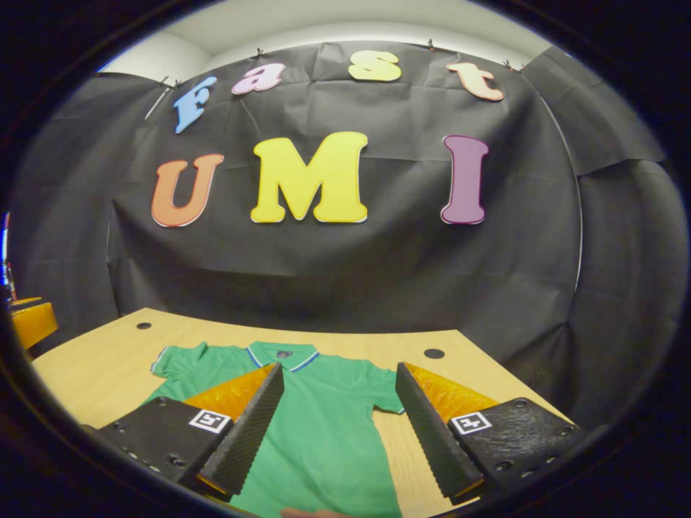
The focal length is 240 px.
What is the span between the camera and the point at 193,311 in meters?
0.66

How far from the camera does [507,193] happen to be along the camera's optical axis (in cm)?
54.8

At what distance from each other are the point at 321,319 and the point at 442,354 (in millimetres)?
373

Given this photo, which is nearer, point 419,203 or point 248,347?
point 248,347

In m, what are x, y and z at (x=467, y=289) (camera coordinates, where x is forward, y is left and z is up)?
(0.629, -0.376, -0.104)

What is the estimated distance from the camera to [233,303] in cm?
66.2

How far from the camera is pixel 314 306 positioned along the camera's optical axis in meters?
0.67

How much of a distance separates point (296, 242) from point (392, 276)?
0.29m

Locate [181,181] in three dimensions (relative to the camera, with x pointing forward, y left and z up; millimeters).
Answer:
(617, 584, 320)

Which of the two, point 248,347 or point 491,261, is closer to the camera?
point 248,347

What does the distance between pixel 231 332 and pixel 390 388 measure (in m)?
0.47

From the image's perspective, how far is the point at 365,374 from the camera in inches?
16.49

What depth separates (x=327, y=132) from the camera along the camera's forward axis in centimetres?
60.0

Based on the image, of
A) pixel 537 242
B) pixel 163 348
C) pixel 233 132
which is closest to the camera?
pixel 163 348

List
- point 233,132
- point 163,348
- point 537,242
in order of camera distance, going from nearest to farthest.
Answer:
point 163,348 < point 537,242 < point 233,132

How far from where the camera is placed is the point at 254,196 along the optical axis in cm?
63.2

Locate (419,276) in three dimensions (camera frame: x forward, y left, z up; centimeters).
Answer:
(64.3, -21.5, -5.7)

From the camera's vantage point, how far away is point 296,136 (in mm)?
608

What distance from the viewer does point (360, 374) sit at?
41.8 cm

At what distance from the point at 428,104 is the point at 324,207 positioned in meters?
0.54

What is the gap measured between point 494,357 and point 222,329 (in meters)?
0.87

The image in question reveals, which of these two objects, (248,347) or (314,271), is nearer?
(248,347)

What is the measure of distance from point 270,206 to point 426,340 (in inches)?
24.79
